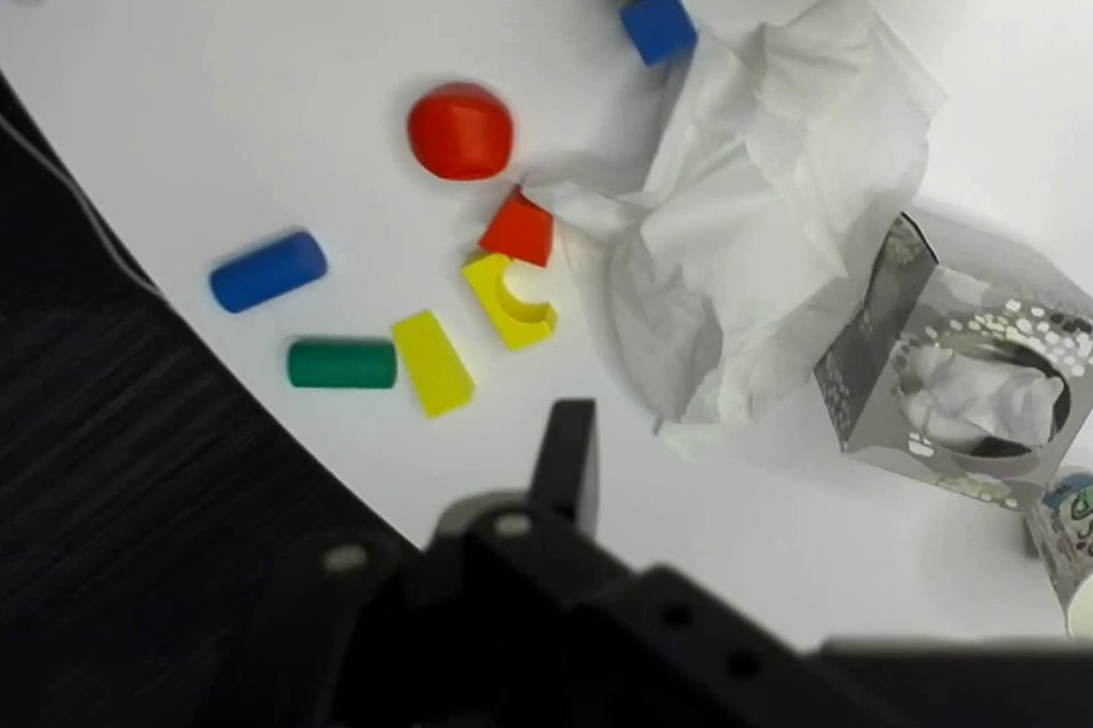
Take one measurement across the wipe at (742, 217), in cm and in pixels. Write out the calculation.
Real size ≈ 23.9 cm
Edge pixels: (613, 326), (920, 68)
Size in pixels = √((920 - 613)² + (326 - 68)²) = 401 px
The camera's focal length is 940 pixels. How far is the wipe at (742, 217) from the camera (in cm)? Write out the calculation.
Depth = focal length · real size / size in pixels = 940 · 23.9 / 401 = 56.0 cm
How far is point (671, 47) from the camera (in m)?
0.471
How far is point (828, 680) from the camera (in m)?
0.081
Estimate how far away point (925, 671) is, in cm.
9.3
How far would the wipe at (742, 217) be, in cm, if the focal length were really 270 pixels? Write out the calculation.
Depth = focal length · real size / size in pixels = 270 · 23.9 / 401 = 16.1 cm
